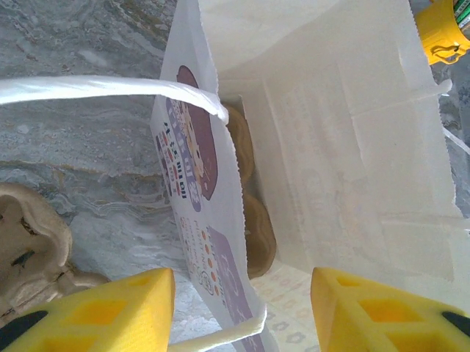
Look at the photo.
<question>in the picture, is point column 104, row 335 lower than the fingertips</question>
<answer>Yes.</answer>
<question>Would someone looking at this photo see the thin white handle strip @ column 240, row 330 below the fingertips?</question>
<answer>Yes.</answer>
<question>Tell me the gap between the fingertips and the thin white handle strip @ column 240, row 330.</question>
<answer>The fingertips are 24 millimetres from the thin white handle strip @ column 240, row 330.</answer>
